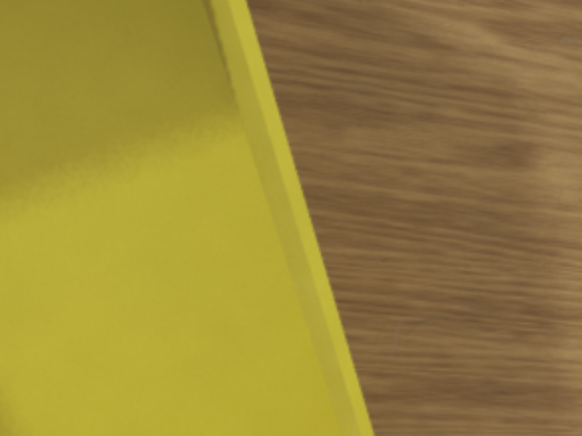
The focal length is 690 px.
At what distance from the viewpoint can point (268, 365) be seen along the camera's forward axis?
0.214 metres

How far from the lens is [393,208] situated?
0.692ft

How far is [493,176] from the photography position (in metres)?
0.214

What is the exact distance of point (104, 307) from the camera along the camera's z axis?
0.198m

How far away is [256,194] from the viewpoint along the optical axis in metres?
0.198

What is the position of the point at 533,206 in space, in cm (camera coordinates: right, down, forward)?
(7.5, -0.3, 22.0)

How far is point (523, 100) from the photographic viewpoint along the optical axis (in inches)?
8.25

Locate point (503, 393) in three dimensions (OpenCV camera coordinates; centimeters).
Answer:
(7.4, 6.2, 23.9)

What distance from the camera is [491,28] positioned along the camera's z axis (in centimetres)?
20.2

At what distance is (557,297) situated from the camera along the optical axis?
0.232 metres

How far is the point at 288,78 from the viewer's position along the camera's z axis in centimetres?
19.4
